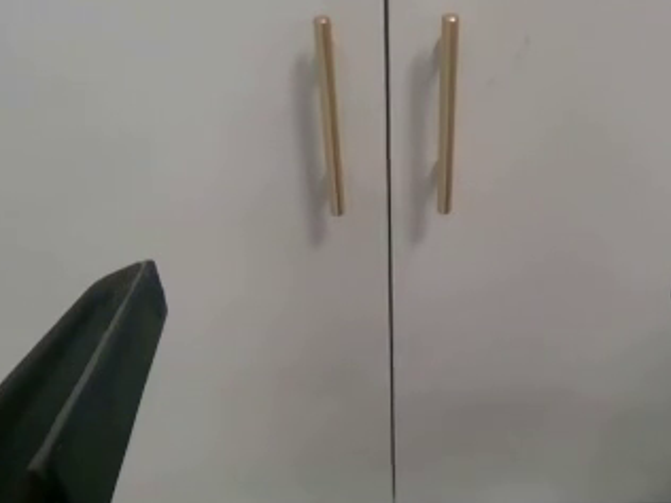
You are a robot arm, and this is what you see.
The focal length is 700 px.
the surface at [283, 9] depth value (m): 0.45
depth at the surface at [529, 338] (m): 0.62
the surface at [470, 136] distance from lens (m): 0.49
the surface at [436, 489] z-depth (m): 0.77
distance camera to the surface at [627, 259] (m): 0.56
shallower of the surface at [610, 15] and the surface at [241, 366]: surface at [610, 15]
